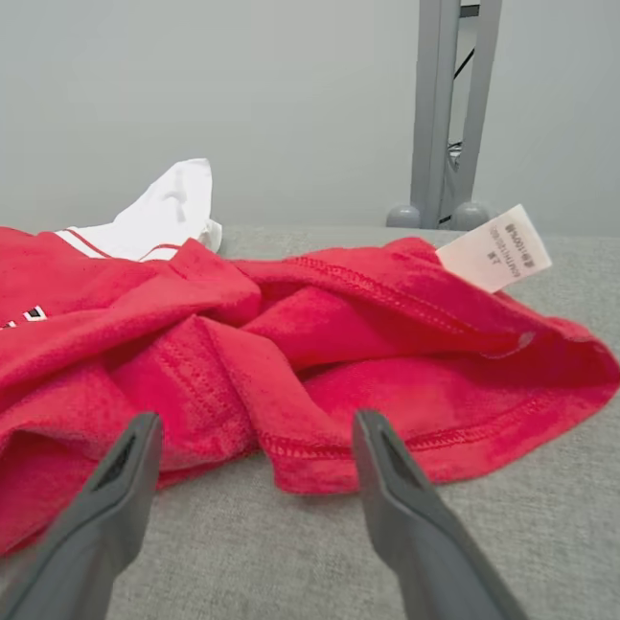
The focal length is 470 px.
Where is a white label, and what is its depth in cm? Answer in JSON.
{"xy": [495, 255], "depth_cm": 16.6}
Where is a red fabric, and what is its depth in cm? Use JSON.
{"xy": [240, 346], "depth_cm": 14.7}
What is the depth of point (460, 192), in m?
0.528
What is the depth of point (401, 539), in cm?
7.6
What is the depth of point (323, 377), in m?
0.175
